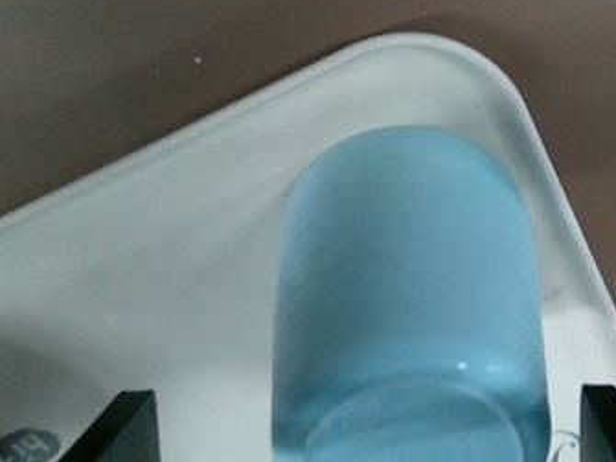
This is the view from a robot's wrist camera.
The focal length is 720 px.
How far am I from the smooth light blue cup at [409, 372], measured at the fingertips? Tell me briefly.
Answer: The smooth light blue cup at [409, 372] is 4.2 centimeters away.
